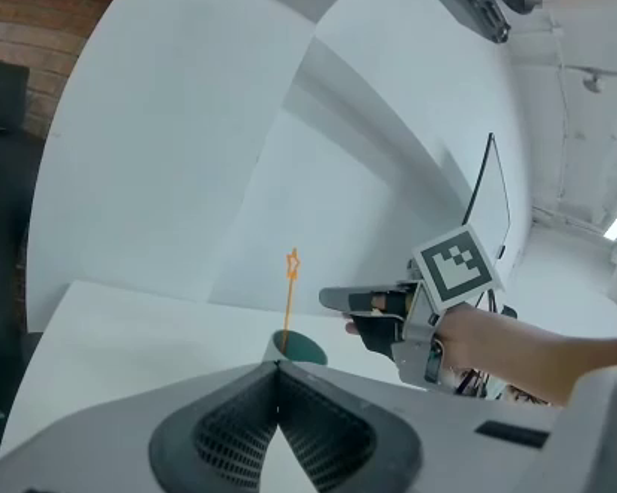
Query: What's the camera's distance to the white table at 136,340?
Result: 27.4 cm.
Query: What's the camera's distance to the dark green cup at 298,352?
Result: 30.0 cm.
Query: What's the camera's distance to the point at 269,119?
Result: 44.3 cm.
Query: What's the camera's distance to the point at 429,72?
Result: 72.2 cm.
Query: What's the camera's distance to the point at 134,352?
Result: 25.2 cm.
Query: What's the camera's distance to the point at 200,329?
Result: 38.8 cm.
